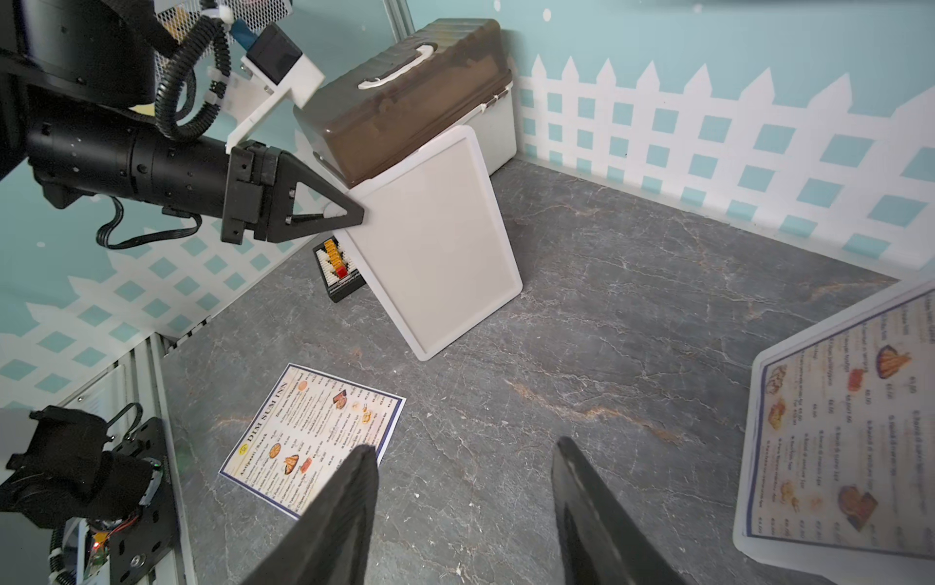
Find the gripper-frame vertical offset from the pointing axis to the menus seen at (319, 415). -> 24.4 cm down
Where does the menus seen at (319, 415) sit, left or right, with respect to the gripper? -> Left
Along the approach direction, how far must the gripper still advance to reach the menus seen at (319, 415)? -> Approx. 24.4 cm
